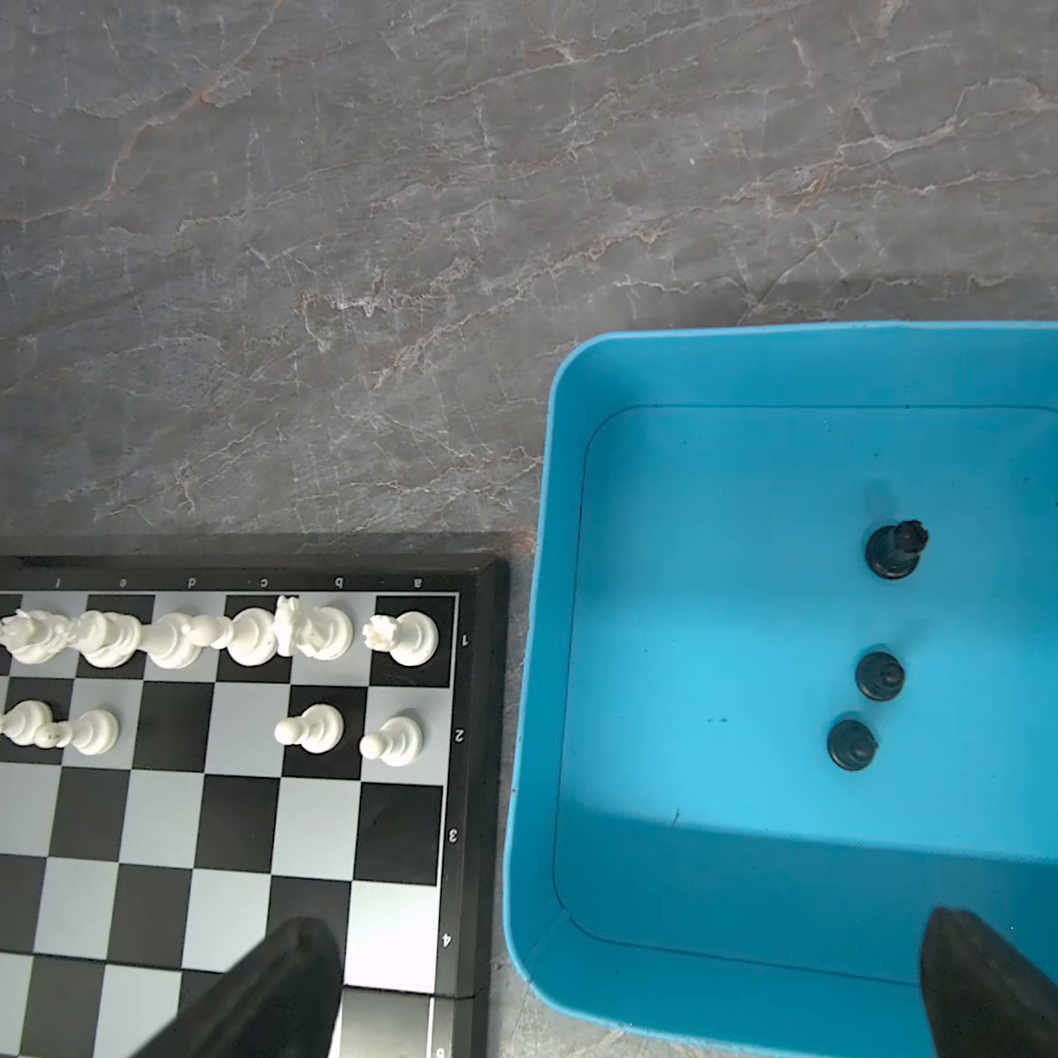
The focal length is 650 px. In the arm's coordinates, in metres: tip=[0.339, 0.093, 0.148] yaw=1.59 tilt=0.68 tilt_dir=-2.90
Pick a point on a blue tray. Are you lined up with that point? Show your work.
Blue tray: pixel (728, 878)
Going straight down, the gripper lands at: (688, 807)
Error right in the image: about 0.014 m
Error up in the image: about -0.022 m
Image right, in the arm's axes = (cos(yaw), sin(yaw)) = (cos(1.59), sin(1.59)) = (-0.019, 1.000)
Image up, in the arm's axes = (-sin(yaw), cos(yaw)) = (-1.000, -0.019)
Move = error right * image right + error up * image up = 0.014 * (-0.019, 1.000) + (-0.022) * (-1.000, -0.019) = (0.022, 0.014) m
New position = tip + move = (0.339, 0.093) + (0.022, 0.014) = (0.361, 0.107) m
Length of the move = sqrt(0.022^2 + 0.014^2) = 0.026 m
Lined up (within 0.02 m)? 0.026 >= 0.02, so no
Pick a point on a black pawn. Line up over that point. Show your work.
Black pawn: pixel (895, 544)
Going straight down, the gripper lands at: (688, 807)
Error right in the image: about 0.070 m
Error up in the image: about 0.079 m
Image right, in the arm's axes = (cos(yaw), sin(yaw)) = (cos(1.59), sin(1.59)) = (-0.019, 1.000)
Image up, in the arm's axes = (-sin(yaw), cos(yaw)) = (-1.000, -0.019)
Move = error right * image right + error up * image up = 0.070 * (-0.019, 1.000) + 0.079 * (-1.000, -0.019) = (-0.080, 0.068) m
New position = tip + move = (0.339, 0.093) + (-0.080, 0.068) = (0.259, 0.161) m
Length of the move = sqrt((-0.080)^2 + 0.068^2) = 0.105 m
Already lined up (within 0.02 m)? 0.105 >= 0.02, so no
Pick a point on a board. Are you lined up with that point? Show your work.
Board: pixel (45, 890)
Going straight down, the gripper lands at: (688, 807)
Error right in the image: about -0.240 m
Error up in the image: about -0.031 m
Image right, in the arm's axes = (cos(yaw), sin(yaw)) = (cos(1.59), sin(1.59)) = (-0.019, 1.000)
Image up, in the arm's axes = (-sin(yaw), cos(yaw)) = (-1.000, -0.019)
Move = error right * image right + error up * image up = -0.240 * (-0.019, 1.000) + (-0.031) * (-1.000, -0.019) = (0.036, -0.239) m
New position = tip + move = (0.339, 0.093) + (0.036, -0.239) = (0.375, -0.146) m
Length of the move = sqrt(0.036^2 + (-0.239)^2) = 0.242 m
Lined up (within 0.02 m)? 0.242 >= 0.02, so no
